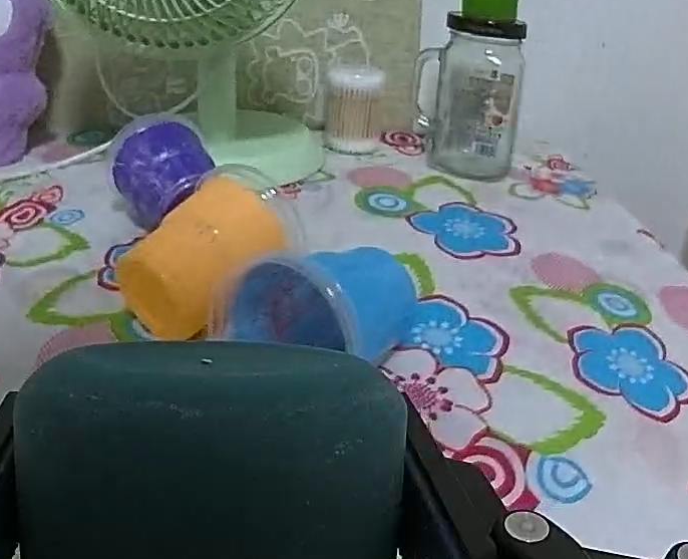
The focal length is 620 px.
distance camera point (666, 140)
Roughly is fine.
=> 28 inches
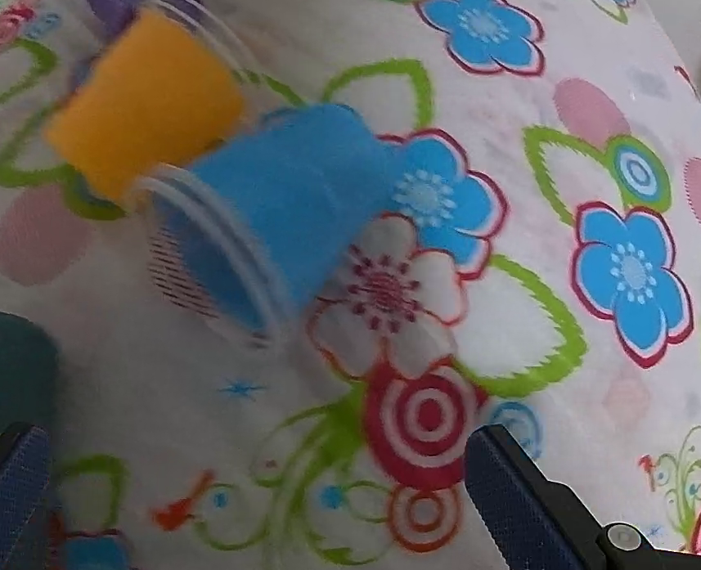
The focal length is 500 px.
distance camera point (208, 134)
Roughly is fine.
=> 8 inches
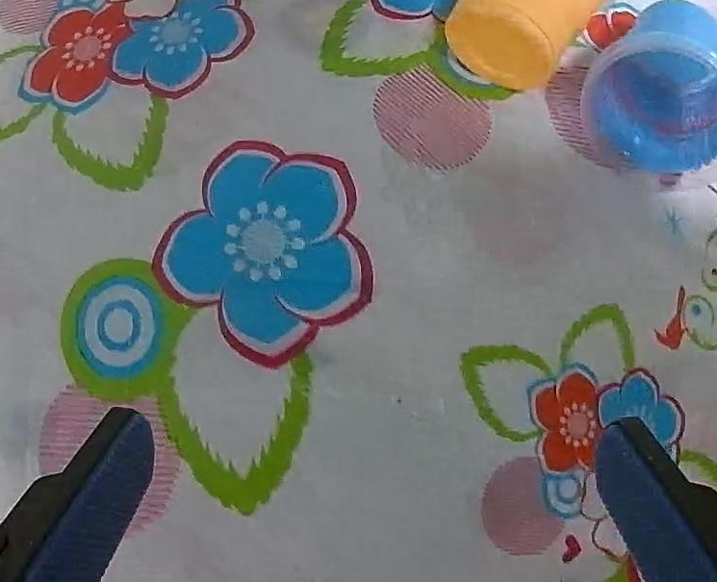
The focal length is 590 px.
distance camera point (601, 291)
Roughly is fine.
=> 9 inches
